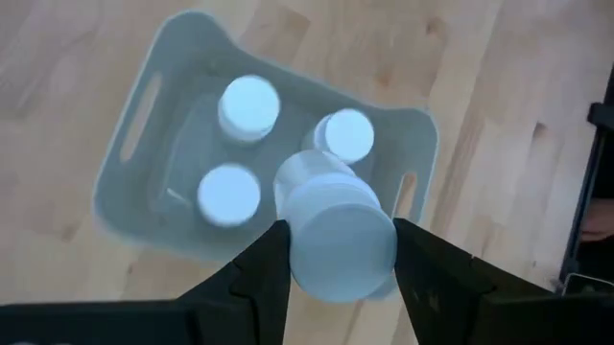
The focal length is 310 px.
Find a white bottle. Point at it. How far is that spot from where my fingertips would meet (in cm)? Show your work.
Where the fingertips would meet: pixel (338, 229), depth: about 11.0 cm
White bottle: pixel (247, 105), depth: about 19.9 cm
Forward = object depth - fingertip depth = 19.9 - 11.0 = 8.9 cm
Right of the fingertips: about -5.0 cm
Down from the fingertips: about -6.4 cm
Straight-line distance = sqrt(forward^2 + right^2 + down^2) = sqrt(8.9^2 + (-5.0)^2 + (-6.4)^2) = 12.0 cm
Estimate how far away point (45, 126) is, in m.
0.230
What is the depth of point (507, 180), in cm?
34.7
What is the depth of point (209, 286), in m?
0.063
